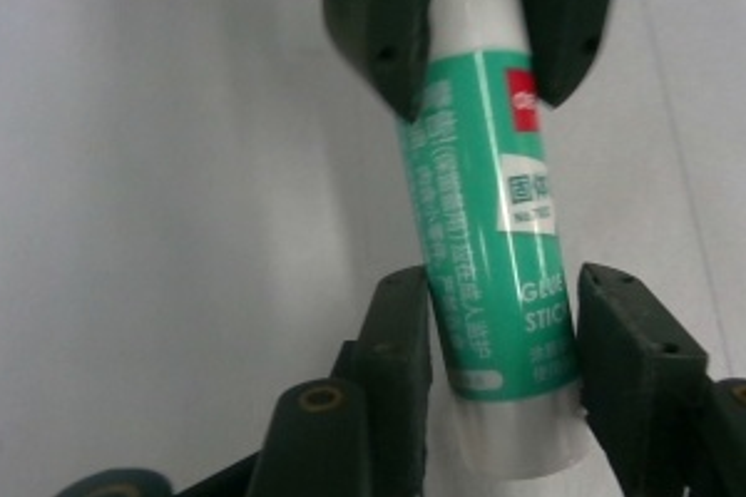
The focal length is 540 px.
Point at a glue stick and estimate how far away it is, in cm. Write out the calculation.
Pixel: (481, 197)
Edges: (422, 240), (554, 218)
Size in the image = sqrt((554 - 422)^2 + (240 - 218)^2) = 134 px
Actual size ≈ 2.0 cm
Depth = focal length * actual size / size in the image = 540 * 2.0 / 134 = 8.1 cm
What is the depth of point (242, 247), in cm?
12.5
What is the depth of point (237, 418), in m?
0.116
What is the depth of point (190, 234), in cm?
12.3
